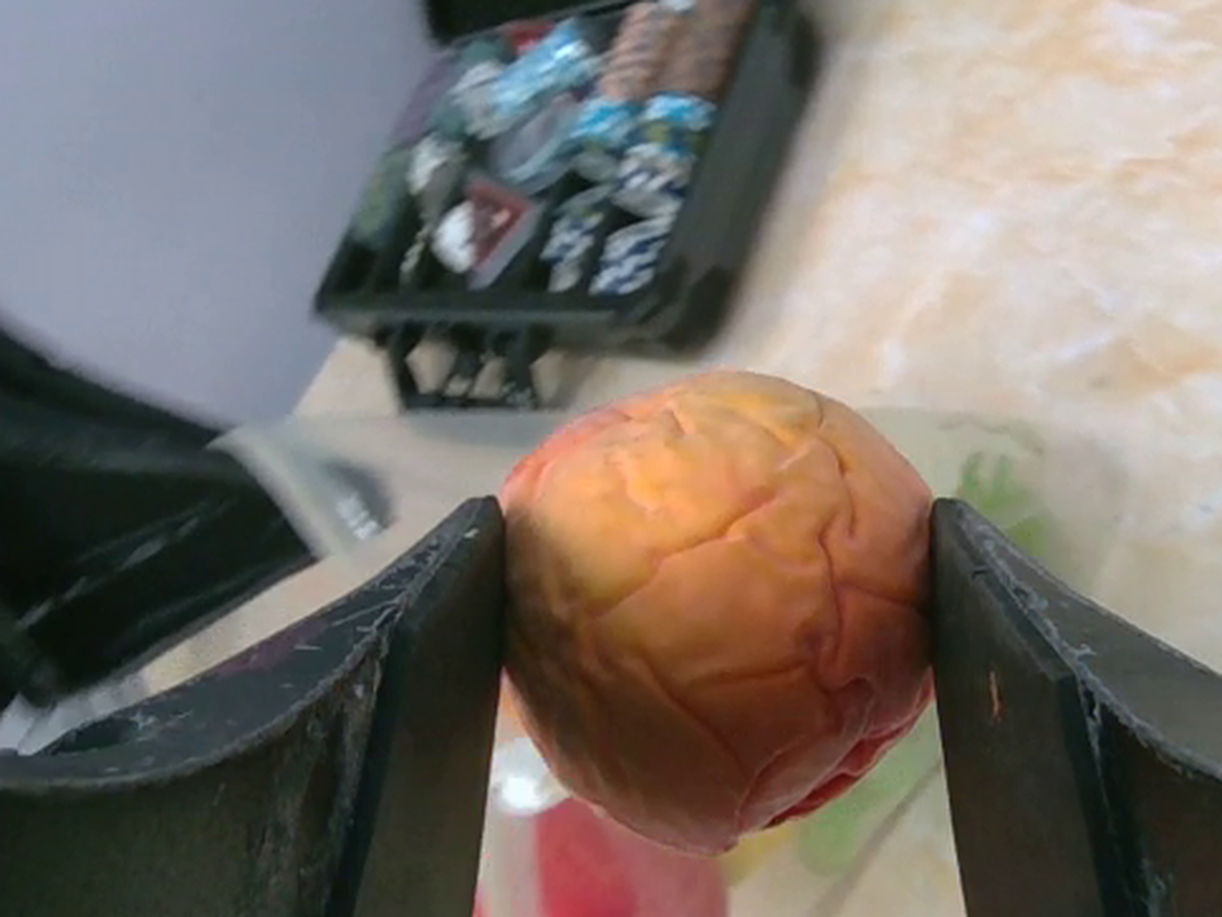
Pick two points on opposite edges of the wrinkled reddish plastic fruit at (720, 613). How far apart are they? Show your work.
Real size ≈ 5.9 cm
Opposite edges: (713, 375), (727, 847)
Size in the image = √((727 - 713)² + (847 - 375)²) = 472 px
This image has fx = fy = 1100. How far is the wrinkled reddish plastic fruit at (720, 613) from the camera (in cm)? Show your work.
Depth = focal length · real size / size in the image = 1100 · 5.9 / 472 = 13.8 cm
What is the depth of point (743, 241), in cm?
55.4
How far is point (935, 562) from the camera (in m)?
0.137
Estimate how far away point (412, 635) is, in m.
0.096
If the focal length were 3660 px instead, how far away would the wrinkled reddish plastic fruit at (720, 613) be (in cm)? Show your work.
Depth = focal length · real size / size in the image = 3660 · 5.9 / 472 = 45.8 cm
